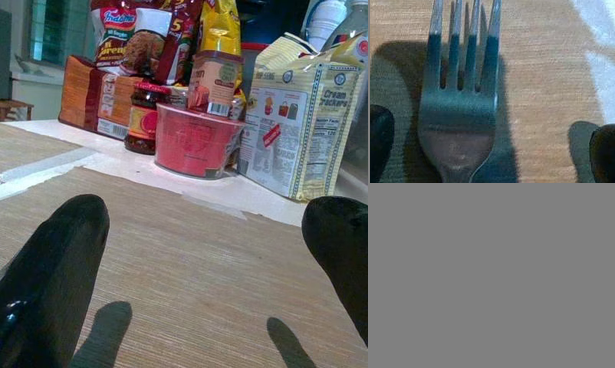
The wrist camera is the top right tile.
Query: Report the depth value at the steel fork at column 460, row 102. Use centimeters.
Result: The depth is 11.5 cm.
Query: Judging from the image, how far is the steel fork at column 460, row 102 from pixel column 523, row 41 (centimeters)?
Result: Close to 4.2 cm.
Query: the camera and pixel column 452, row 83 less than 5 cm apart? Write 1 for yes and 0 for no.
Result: 0
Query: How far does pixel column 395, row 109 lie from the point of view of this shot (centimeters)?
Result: Approximately 11.5 cm.
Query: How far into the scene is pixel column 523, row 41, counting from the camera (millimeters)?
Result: About 141 mm from the camera.
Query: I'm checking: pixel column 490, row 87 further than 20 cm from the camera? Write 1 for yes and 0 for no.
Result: 0
